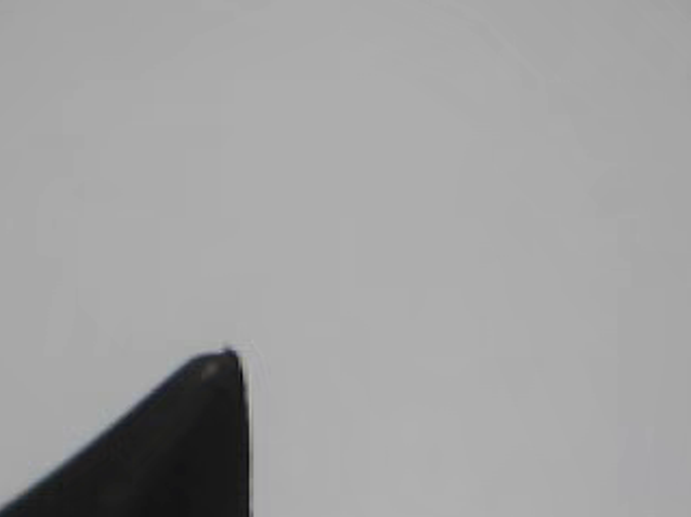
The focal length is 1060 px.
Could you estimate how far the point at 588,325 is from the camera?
0.408m

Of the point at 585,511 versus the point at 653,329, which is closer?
the point at 585,511

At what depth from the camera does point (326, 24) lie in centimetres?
52.8

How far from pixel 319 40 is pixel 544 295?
18.5 cm

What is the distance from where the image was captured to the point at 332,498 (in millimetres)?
378

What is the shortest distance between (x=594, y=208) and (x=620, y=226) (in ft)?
0.045

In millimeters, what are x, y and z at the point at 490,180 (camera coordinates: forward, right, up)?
(457, 63, 33)

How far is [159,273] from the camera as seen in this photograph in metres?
0.444

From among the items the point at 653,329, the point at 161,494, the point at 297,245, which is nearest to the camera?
the point at 161,494

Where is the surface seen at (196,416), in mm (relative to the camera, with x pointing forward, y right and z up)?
(106, -14, -15)

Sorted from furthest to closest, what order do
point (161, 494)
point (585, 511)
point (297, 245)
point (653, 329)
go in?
point (297, 245), point (653, 329), point (585, 511), point (161, 494)

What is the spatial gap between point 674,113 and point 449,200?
4.53 inches

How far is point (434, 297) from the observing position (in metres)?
0.423

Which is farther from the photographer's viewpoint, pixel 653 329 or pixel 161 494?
pixel 653 329

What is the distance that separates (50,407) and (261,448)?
0.262ft

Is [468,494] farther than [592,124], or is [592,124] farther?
[592,124]

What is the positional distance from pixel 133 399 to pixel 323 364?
0.228ft

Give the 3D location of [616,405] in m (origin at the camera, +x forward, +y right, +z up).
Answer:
(0.387, 0.099, -0.054)

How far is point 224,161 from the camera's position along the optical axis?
1.570 ft

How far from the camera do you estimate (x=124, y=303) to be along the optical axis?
1.434ft

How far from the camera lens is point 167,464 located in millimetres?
99

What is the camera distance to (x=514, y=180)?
1.494ft
